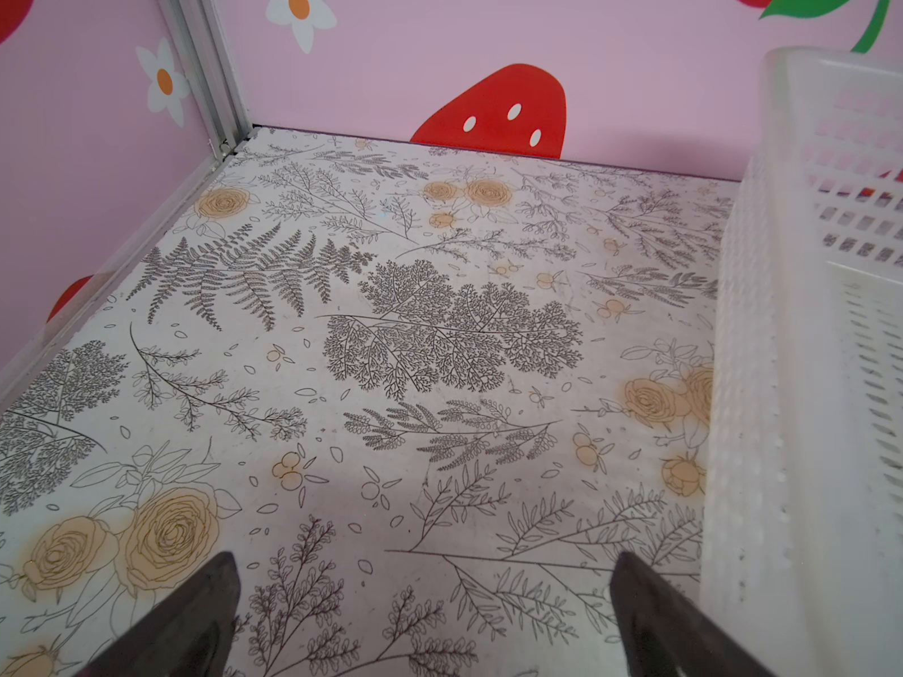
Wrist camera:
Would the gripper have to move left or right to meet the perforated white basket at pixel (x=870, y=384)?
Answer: right
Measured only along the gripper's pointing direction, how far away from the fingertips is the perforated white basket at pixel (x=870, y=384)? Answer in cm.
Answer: 11.8
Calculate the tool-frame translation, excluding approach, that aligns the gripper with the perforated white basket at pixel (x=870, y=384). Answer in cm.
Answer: right 25.0 / down 2.0
